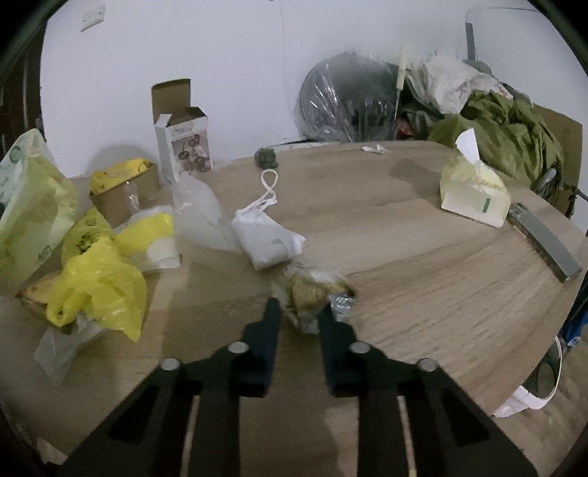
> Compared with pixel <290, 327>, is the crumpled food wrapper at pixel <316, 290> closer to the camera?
Yep
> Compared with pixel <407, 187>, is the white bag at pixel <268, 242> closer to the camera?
Yep
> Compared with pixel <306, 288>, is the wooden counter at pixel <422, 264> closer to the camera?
Nope
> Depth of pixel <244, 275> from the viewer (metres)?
The z-distance from the camera to pixel <244, 275> is 0.185 metres.
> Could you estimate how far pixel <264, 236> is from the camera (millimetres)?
The z-distance from the camera to pixel <264, 236> is 194 millimetres.
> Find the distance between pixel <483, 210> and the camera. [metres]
From the viewpoint of this photo, pixel <483, 210> is 0.202 metres away.
